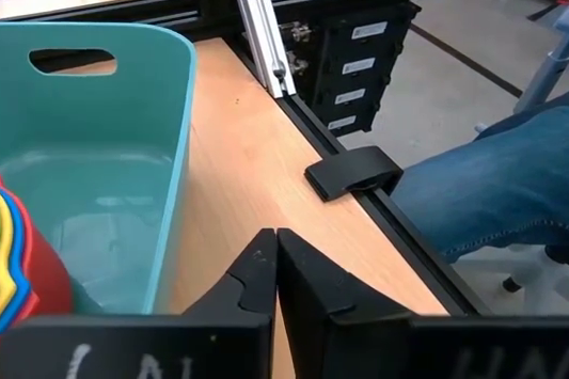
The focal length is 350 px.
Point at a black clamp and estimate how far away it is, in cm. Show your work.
Position in the image: (360, 170)
Edges: (308, 179), (398, 167)
Size in the image = sqrt((398 - 308)**2 + (179 - 167)**2) = 91 px
True size ~ 5.9 cm
Distance = focal length * true size / size in the image = 350 * 5.9 / 91 = 22.7 cm
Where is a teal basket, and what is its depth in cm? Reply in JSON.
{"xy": [80, 135], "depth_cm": 22.2}
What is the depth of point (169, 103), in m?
0.20
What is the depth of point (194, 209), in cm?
20.2
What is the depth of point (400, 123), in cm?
142.0
